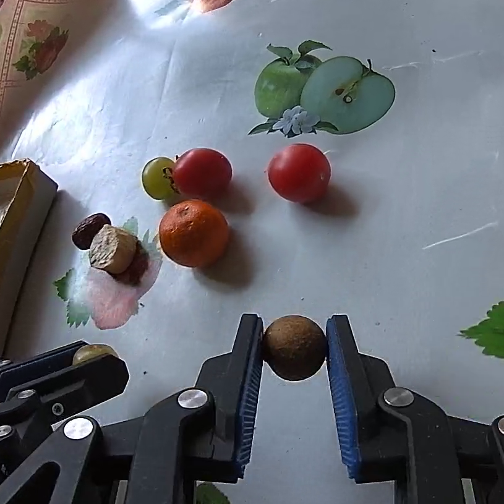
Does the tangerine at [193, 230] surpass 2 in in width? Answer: No.
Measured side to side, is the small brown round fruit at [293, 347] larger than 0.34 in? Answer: Yes.
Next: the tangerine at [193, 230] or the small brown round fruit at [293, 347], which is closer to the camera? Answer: small brown round fruit
